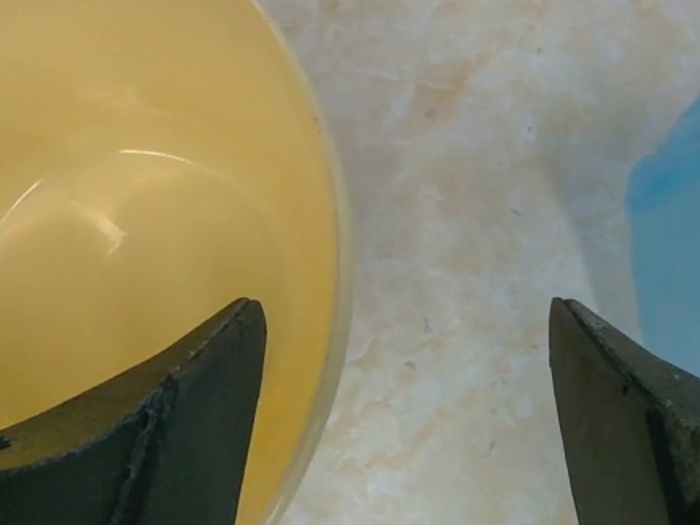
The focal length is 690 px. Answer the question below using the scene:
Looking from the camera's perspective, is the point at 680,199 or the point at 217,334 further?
the point at 680,199

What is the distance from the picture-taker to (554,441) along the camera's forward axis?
41.6 centimetres

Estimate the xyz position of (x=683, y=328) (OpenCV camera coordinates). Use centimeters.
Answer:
(21.3, 4.2, 42.4)

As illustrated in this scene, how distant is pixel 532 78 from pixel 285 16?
0.542ft

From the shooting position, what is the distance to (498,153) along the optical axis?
433 millimetres

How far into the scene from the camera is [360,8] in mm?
440

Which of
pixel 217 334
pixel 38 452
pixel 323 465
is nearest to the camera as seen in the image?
pixel 38 452

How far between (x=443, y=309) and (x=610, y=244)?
117 millimetres

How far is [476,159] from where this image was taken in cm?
43.2

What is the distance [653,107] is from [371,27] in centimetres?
19.5

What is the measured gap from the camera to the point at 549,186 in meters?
0.43

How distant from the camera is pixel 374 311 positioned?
1.380ft

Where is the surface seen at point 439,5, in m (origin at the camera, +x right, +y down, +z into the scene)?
(0.060, -0.170, 0.442)

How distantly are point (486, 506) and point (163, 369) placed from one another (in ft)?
1.15

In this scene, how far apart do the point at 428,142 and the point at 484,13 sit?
97mm

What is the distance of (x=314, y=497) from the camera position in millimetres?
409

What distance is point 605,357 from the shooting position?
0.10 meters

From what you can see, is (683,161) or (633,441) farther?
(683,161)

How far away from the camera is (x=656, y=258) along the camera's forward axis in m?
0.43

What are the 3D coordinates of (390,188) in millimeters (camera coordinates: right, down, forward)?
(26, -46, 429)

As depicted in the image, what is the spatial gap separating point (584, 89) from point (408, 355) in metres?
0.21

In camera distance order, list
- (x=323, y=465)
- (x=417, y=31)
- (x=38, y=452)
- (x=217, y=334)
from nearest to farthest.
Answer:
(x=38, y=452), (x=217, y=334), (x=323, y=465), (x=417, y=31)
